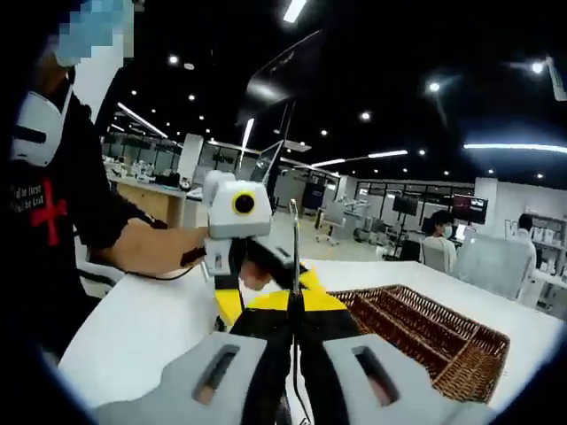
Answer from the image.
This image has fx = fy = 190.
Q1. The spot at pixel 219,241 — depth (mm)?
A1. I'd estimate 205 mm.

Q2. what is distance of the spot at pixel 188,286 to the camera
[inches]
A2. The camera is 12 in from the spot at pixel 188,286.

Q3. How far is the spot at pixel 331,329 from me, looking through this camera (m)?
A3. Depth: 0.07 m.

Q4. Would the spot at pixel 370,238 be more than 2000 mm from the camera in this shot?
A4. Yep

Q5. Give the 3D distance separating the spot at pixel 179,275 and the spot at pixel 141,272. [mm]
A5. roughly 85 mm

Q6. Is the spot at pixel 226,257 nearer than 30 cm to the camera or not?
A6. Yep

